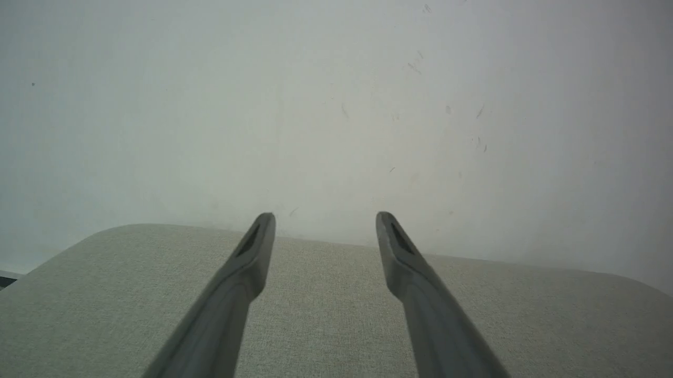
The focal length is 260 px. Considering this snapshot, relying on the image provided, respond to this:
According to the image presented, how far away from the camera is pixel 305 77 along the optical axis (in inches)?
19.35

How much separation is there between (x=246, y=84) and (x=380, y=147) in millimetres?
291

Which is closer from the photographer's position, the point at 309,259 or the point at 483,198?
the point at 309,259

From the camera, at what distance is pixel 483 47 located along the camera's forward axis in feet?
1.53

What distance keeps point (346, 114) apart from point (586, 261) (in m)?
0.70

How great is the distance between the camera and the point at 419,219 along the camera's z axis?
58.9cm

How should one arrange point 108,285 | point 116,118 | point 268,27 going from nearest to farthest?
point 108,285 < point 268,27 < point 116,118

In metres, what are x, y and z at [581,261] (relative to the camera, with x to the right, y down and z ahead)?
(0.617, 0.196, 0.624)

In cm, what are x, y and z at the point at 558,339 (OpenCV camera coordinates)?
(26.6, 18.7, 29.5)

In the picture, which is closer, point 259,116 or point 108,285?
point 108,285

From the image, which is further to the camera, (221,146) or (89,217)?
(89,217)

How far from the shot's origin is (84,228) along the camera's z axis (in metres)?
0.61

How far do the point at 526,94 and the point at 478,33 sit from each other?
0.15 m

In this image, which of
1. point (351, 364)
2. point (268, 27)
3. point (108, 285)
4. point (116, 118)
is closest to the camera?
point (351, 364)

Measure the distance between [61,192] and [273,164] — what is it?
0.52m

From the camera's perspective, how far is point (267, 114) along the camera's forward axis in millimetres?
516

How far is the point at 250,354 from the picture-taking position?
23.5 centimetres

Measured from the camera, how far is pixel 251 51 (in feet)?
1.57

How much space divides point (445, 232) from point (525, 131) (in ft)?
0.88

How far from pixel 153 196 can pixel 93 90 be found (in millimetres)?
245

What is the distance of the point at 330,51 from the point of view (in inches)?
18.70

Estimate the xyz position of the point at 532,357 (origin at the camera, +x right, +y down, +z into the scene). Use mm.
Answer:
(212, 188, 268)

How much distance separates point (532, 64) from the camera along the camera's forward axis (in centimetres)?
47.4
